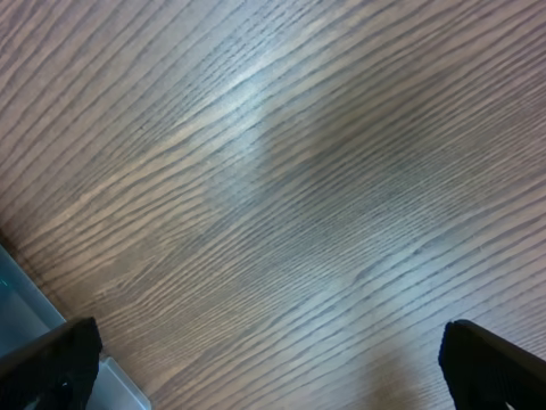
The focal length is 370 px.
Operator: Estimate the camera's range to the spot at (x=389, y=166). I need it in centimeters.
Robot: 25 cm
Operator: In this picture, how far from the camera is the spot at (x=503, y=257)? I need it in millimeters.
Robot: 266 mm
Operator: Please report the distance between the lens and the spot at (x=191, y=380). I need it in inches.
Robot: 13 in
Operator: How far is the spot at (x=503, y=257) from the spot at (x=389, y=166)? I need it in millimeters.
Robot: 109 mm
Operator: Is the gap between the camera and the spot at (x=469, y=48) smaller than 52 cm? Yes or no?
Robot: yes
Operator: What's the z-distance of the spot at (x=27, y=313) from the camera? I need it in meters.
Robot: 0.29 m
